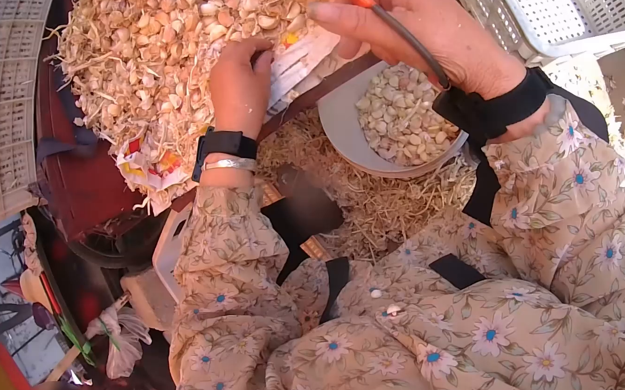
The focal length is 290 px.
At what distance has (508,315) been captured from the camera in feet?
0.458

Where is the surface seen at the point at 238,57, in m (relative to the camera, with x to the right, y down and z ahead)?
(-0.083, -0.143, 0.271)

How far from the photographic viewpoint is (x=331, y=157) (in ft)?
2.233

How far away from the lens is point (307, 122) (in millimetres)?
690

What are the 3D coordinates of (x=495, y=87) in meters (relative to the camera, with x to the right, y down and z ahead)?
(0.106, -0.067, 0.138)

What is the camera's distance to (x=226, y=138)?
0.899 ft

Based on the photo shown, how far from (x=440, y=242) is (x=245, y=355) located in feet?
0.859

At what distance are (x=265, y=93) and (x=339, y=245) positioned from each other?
55.6 centimetres

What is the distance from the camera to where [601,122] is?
0.538 ft

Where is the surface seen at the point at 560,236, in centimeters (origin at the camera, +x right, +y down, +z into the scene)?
(17.1, 2.8, 14.3)

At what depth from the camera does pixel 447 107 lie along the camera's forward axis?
227mm

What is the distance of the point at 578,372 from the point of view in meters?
0.082

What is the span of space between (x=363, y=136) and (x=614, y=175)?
548 mm

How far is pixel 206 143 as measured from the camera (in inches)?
11.55

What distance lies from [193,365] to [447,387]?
192 mm

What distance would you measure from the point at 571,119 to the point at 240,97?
0.284m

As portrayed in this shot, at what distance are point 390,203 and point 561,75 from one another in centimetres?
57.6

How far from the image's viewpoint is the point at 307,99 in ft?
1.135
